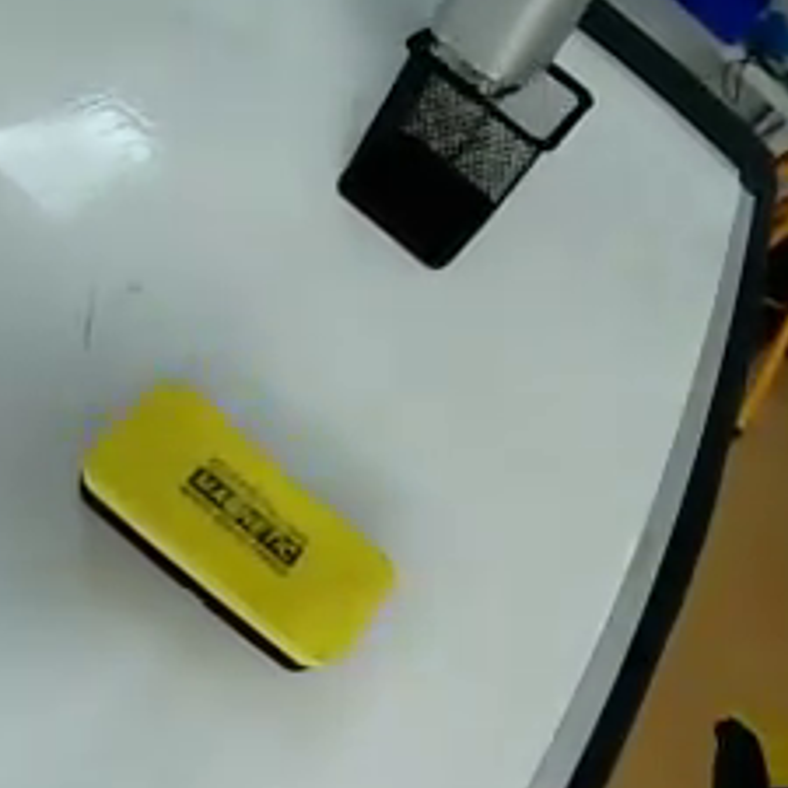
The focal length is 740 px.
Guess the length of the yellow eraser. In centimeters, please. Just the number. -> 10.9
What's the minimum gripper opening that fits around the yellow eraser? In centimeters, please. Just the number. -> 5.1
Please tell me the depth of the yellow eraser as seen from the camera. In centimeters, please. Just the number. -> 24.5
